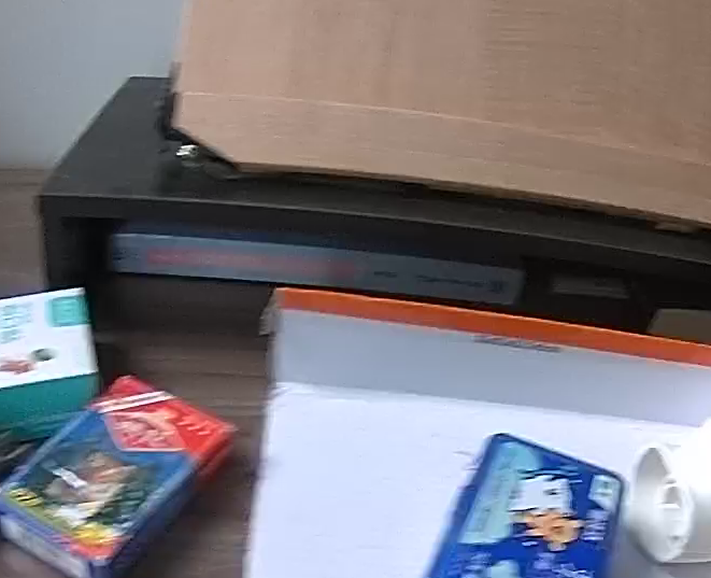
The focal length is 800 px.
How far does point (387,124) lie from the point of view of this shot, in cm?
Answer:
38.6 centimetres
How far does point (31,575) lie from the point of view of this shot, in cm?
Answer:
26.5 centimetres
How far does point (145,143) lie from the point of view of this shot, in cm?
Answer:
41.6 centimetres
